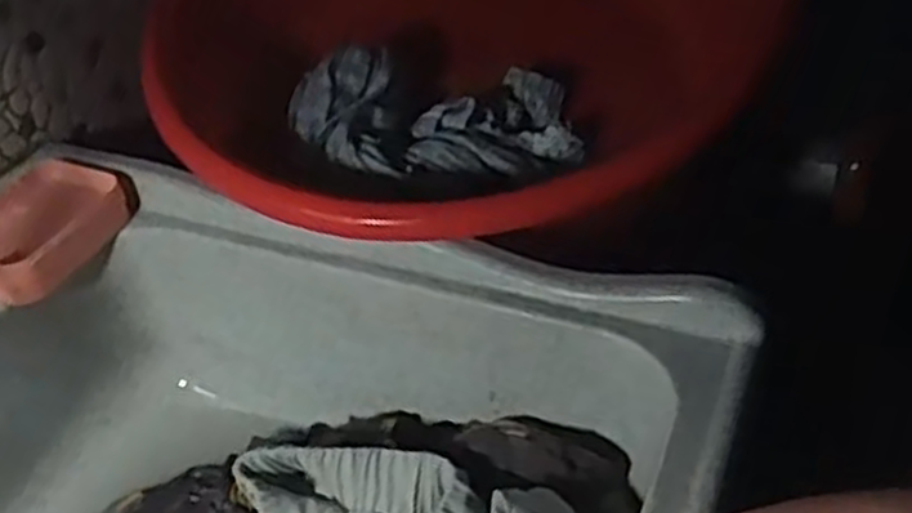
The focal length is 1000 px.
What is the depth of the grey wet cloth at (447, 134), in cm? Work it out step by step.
Opposite edges: (288, 101), (585, 143)
True span: about 25.4 cm
Span in pixels = sqrt((585 - 288)^2 + (143 - 101)^2) = 300 px
Depth = focal length * true span / span in pixels = 1000 * 25.4 / 300 = 84.7 cm
